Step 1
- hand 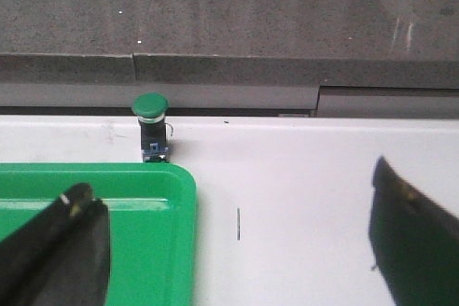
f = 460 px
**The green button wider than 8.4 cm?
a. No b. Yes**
a.

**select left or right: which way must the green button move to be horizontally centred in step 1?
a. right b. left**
a.

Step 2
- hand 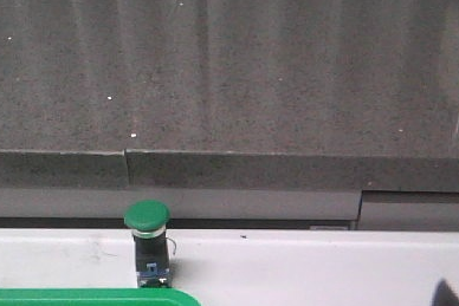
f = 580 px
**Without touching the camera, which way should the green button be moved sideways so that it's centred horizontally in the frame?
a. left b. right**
b.

